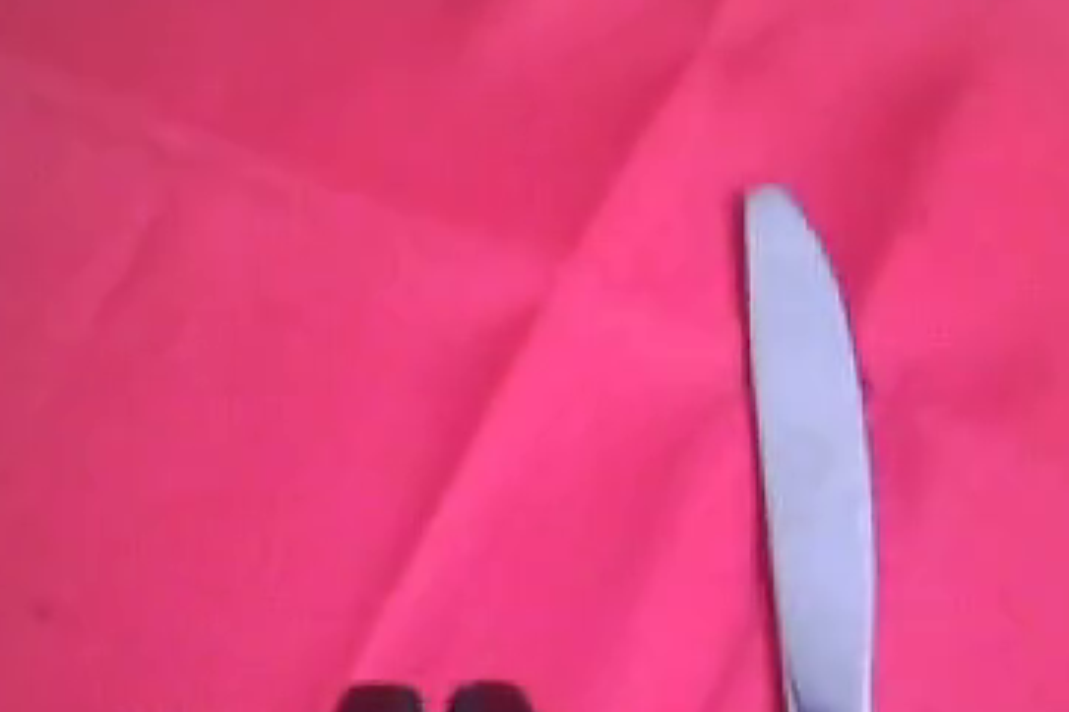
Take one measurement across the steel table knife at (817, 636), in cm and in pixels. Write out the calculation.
Actual size ~ 1.5 cm
Edge pixels: (777, 641), (874, 631)
Size in the image = sqrt((874 - 777)**2 + (641 - 631)**2) = 98 px
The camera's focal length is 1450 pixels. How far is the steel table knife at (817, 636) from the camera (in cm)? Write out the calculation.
Depth = focal length * actual size / size in the image = 1450 * 1.5 / 98 = 22.2 cm
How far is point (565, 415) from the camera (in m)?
0.25
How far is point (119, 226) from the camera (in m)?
0.28
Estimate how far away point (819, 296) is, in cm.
25.2
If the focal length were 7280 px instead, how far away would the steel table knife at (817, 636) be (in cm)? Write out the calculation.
Depth = focal length * actual size / size in the image = 7280 * 1.5 / 98 = 111.4 cm
